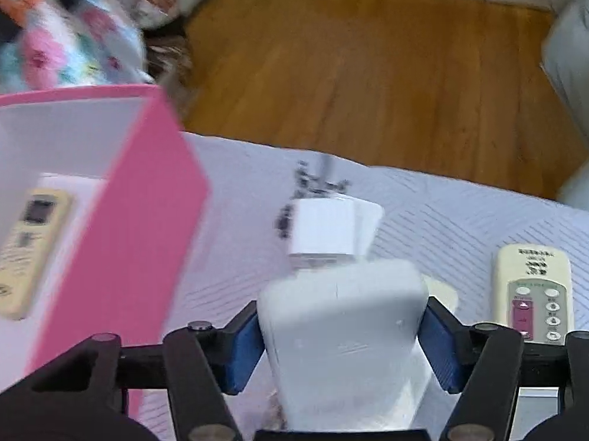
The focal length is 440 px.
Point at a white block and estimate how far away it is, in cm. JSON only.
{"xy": [329, 226], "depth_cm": 28.5}
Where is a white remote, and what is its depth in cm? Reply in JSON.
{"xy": [346, 332], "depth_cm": 12.1}
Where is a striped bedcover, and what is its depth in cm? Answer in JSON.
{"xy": [464, 214], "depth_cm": 31.3}
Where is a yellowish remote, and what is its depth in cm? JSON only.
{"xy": [28, 249], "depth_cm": 31.2}
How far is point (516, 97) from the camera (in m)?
1.382
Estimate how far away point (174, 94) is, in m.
1.511
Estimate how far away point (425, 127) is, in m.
1.343
